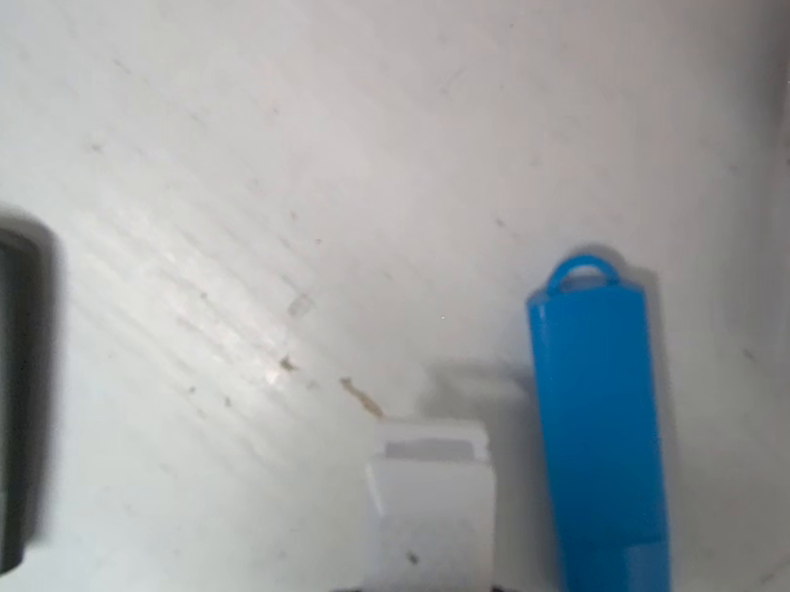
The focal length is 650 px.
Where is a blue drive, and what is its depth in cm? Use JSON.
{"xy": [588, 316], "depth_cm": 9.3}
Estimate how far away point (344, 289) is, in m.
0.10
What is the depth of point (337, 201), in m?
0.10
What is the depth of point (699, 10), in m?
0.09
